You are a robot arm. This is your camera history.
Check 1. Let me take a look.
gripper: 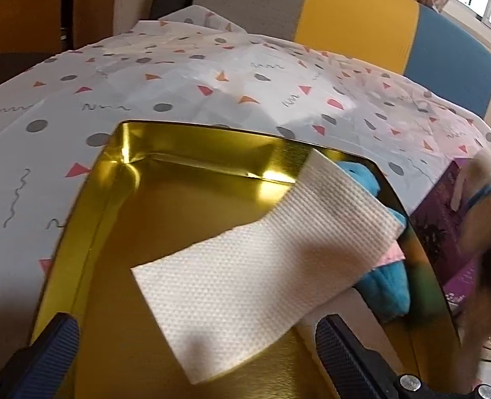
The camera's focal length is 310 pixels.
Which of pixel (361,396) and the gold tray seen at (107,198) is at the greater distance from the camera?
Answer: Of pixel (361,396) and the gold tray seen at (107,198), the more distant from the viewpoint is the gold tray seen at (107,198).
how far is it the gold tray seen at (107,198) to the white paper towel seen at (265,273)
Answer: Straight-line distance, the gold tray seen at (107,198) to the white paper towel seen at (265,273): 0.156m.
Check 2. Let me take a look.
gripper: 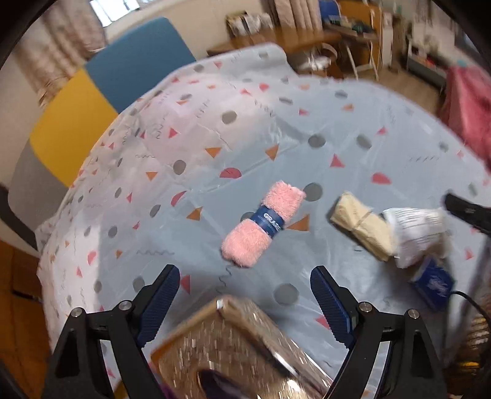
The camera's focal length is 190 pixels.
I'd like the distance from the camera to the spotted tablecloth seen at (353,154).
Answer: The camera sees the spotted tablecloth seen at (353,154) at a depth of 0.272m.
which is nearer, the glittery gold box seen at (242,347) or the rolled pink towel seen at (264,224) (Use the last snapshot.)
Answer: In the comparison between the glittery gold box seen at (242,347) and the rolled pink towel seen at (264,224), the closer to the camera is the glittery gold box.
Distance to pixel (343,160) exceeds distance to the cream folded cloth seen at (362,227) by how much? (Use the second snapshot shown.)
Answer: Pixel (343,160) sits deeper in the scene than the cream folded cloth seen at (362,227), by 0.067m.
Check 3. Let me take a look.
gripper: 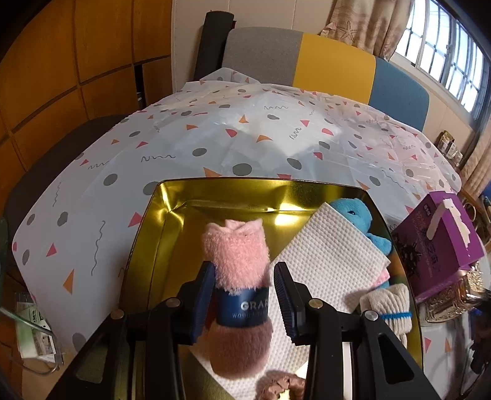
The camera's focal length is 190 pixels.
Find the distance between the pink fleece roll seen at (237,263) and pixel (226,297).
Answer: Going straight from the pink fleece roll seen at (237,263) to pixel (226,297) covers 0.023m.
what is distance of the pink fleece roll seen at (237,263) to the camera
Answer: Relative to the camera, the pink fleece roll seen at (237,263) sits at a depth of 0.113m.
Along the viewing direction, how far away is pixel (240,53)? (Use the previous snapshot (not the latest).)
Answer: From the lens, pixel (240,53) is about 0.446m away.
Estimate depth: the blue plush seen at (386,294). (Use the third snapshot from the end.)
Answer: The blue plush seen at (386,294) is at a depth of 0.228m.
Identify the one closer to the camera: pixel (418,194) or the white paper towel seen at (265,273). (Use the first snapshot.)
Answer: The nearer to the camera, of pixel (418,194) and the white paper towel seen at (265,273), is the white paper towel seen at (265,273).
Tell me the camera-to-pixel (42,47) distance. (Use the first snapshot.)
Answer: Pixel (42,47) sits 0.887m from the camera.
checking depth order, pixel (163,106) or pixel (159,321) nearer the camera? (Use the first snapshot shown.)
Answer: Comparing pixel (163,106) with pixel (159,321), the nearer to the camera is pixel (159,321).
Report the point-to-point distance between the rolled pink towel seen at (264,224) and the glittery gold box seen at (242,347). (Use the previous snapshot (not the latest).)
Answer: Measured point to point, the rolled pink towel seen at (264,224) and the glittery gold box seen at (242,347) are 0.143m apart.
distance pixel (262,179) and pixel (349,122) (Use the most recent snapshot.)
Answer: The 3D distance between pixel (262,179) and pixel (349,122) comes to 0.630m.
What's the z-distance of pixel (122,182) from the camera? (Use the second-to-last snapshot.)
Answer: From the lens, pixel (122,182) is about 0.431m away.
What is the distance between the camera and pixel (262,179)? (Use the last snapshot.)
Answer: The estimated depth of pixel (262,179) from the camera is 0.227m.
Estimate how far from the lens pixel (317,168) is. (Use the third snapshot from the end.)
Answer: Pixel (317,168) is at a depth of 0.251m.
